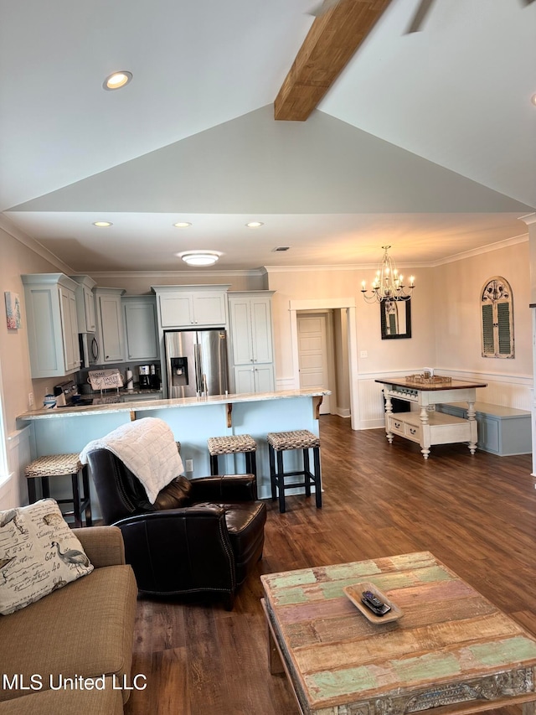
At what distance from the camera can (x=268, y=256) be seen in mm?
5832

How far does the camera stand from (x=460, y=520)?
3.57 m

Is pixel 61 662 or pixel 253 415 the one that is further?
pixel 253 415

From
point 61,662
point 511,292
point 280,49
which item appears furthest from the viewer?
point 511,292

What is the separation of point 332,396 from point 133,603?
701 cm

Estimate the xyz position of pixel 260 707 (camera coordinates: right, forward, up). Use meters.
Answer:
(-0.03, 1.83, -1.42)

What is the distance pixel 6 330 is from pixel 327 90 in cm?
298

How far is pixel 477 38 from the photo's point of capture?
2.74 meters

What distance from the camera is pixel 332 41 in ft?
8.95

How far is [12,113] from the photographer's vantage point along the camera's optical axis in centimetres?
235

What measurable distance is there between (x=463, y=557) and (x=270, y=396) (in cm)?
189

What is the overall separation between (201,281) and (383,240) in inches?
111

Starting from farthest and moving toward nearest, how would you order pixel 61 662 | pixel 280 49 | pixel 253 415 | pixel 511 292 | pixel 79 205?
pixel 511 292 → pixel 253 415 → pixel 79 205 → pixel 280 49 → pixel 61 662

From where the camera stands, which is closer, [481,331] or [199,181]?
[199,181]

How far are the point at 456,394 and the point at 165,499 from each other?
150 inches

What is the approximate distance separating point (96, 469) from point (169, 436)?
653 mm

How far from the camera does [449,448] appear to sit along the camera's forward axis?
5.82m

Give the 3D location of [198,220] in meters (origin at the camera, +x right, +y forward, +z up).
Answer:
(-0.60, 3.87, 1.18)

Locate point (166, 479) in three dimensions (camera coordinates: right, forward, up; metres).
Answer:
(-0.64, 2.86, -0.77)

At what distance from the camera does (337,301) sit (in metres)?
6.95

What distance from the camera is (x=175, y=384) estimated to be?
6105mm

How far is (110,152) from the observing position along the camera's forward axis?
127 inches

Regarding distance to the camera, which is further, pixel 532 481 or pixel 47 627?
pixel 532 481
